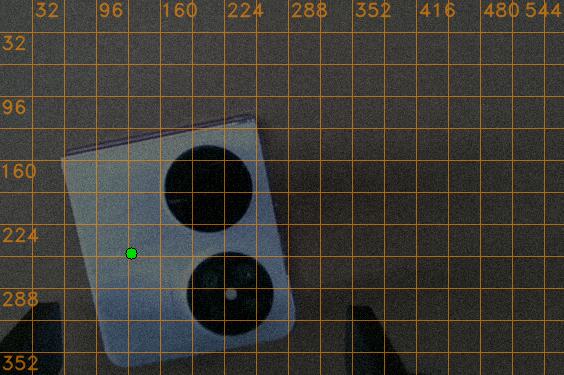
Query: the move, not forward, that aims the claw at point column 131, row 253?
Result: 2.9 centimetres to the left / 1.7 centimetres up
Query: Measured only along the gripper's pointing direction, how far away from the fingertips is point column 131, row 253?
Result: Around 1.8 centimetres
